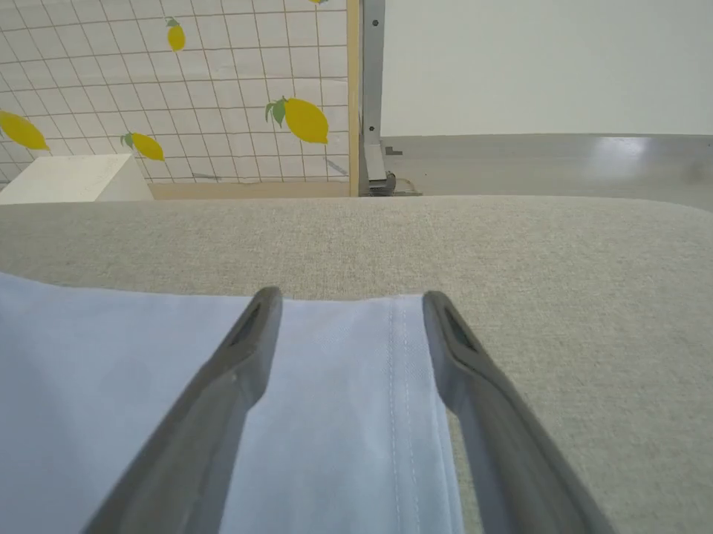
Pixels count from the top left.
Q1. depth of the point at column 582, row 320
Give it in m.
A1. About 0.192 meters.

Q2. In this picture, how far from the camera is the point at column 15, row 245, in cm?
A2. About 23.0 centimeters.

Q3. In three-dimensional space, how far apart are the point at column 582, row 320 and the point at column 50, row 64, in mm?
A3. About 880 millimeters.

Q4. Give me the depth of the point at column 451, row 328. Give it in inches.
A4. About 3.8 inches.

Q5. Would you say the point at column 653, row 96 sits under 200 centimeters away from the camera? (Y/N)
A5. Y.

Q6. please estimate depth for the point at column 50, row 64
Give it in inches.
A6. About 24.0 inches.

